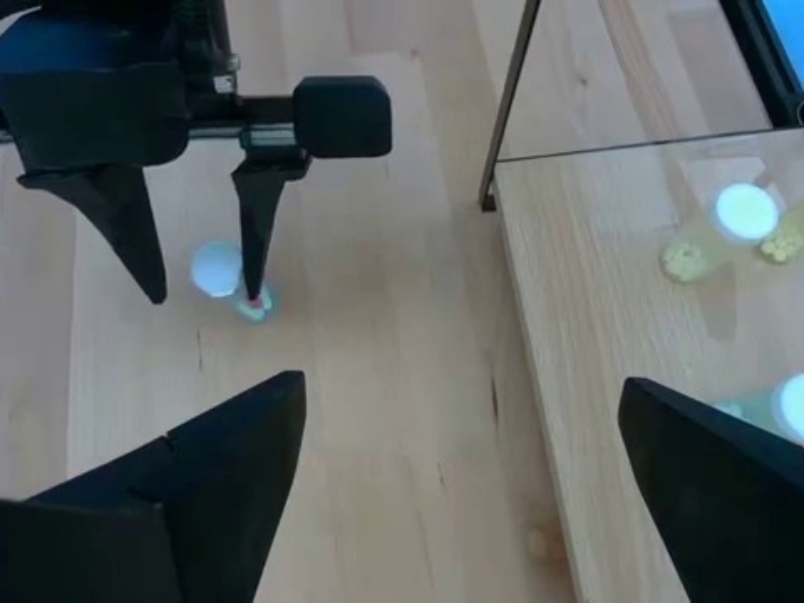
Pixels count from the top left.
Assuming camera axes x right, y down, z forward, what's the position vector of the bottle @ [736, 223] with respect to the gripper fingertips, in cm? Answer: (12.6, -5.4, 11.9)
